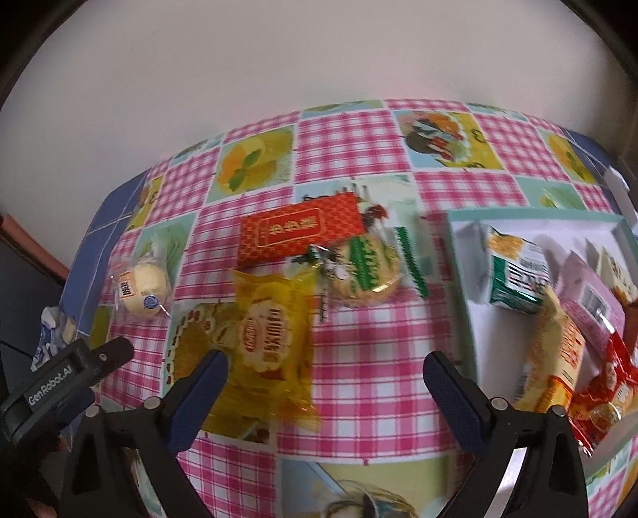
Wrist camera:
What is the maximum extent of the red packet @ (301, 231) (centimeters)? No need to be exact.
Maybe 11 cm.

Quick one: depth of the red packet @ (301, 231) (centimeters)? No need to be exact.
20 cm.

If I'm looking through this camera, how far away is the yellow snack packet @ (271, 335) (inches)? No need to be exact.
5 in or so.

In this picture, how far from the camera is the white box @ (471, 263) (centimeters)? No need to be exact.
15 cm.

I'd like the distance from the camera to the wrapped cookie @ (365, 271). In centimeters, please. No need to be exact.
16 cm from the camera.

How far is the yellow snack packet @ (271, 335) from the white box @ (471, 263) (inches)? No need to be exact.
About 5 in apart.

